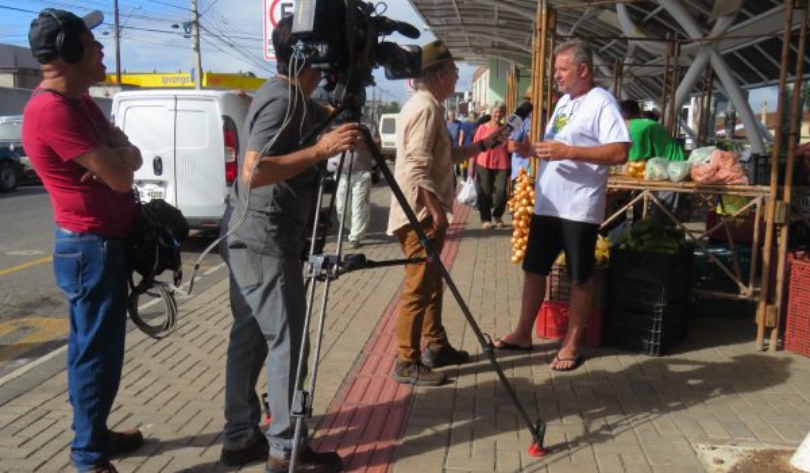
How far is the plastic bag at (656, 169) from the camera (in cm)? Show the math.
Edge pixels: (644, 174), (668, 174)
True size ≈ 18.7 cm
Size in pixels = 668 − 644 = 24 px
Focal length ≈ 720 px
Depth = focal length × true size / size in pixels = 720 × 18.7 / 24 = 561.0 cm
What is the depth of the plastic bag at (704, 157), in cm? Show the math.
Edge pixels: (688, 157), (717, 148)
True size ≈ 24.3 cm
Size in pixels = √((717 − 688)² + (157 − 148)²) = 30 px
Depth = focal length × true size / size in pixels = 720 × 24.3 / 30 = 583.2 cm
